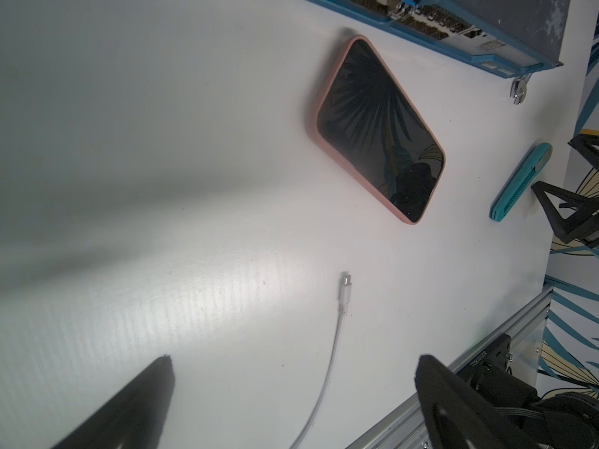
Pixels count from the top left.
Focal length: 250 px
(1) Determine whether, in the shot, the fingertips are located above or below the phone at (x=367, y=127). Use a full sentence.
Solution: In the shot, the fingertips are below the phone at (x=367, y=127).
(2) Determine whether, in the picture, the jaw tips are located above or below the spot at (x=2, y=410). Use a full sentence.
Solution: In the picture, the jaw tips are above the spot at (x=2, y=410).
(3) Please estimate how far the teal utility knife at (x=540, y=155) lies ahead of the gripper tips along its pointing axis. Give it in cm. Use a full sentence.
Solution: The teal utility knife at (x=540, y=155) lies ahead of the gripper tips, along the gripper axis, by 28.1 cm.
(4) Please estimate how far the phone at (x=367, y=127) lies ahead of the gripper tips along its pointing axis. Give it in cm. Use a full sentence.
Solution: The phone at (x=367, y=127) lies ahead of the gripper tips, along the gripper axis, by 13.3 cm.
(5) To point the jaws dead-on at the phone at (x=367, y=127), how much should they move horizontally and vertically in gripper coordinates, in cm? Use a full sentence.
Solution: The sideways and vertical offset from the gripper's axis to the phone at (x=367, y=127) is 5.5 cm right and 6.3 cm up.
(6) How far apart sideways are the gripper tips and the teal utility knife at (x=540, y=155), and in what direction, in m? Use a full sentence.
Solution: For the fingers to line up with the teal utility knife at (x=540, y=155), the hand should shift 0.335 m right.
